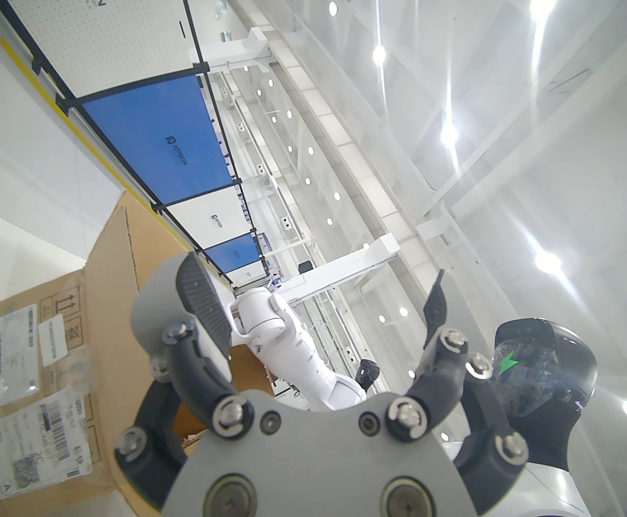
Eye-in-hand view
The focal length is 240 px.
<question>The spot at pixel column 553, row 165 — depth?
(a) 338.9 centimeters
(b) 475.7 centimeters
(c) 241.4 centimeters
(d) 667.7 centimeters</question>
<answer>(a) 338.9 centimeters</answer>
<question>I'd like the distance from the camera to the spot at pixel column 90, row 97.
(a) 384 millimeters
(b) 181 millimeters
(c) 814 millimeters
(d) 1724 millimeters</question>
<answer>(d) 1724 millimeters</answer>
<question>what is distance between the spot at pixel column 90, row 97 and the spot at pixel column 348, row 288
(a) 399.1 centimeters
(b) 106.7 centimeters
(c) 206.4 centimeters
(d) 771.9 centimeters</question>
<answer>(d) 771.9 centimeters</answer>
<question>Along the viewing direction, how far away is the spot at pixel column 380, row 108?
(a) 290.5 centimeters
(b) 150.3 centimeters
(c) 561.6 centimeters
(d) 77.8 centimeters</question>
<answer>(c) 561.6 centimeters</answer>
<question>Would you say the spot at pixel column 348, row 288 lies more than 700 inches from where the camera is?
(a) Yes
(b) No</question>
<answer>(b) No</answer>
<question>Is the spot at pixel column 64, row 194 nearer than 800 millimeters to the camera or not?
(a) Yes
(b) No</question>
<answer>(b) No</answer>
